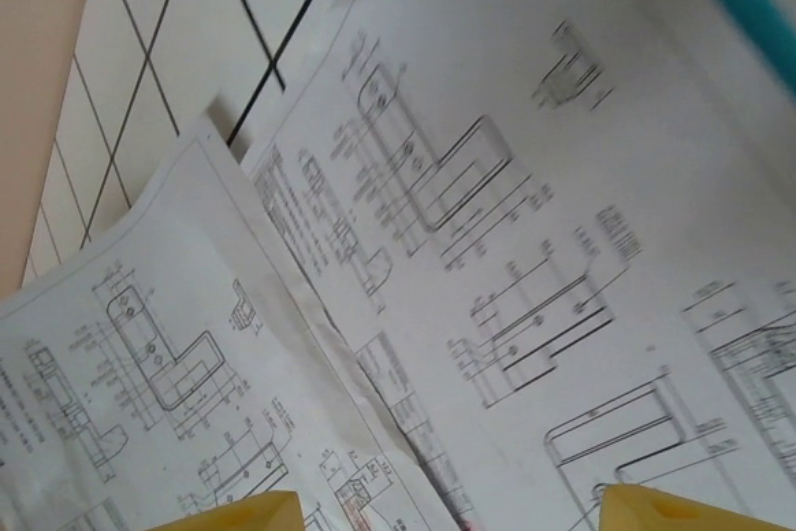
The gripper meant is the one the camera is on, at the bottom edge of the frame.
Operator: Say whether the arm needs to shift left or right to align with the curled sheet at (171, 389).
Robot: left
Operator: Give me the depth of the curled sheet at (171, 389).
Robot: approximately 28.7 cm
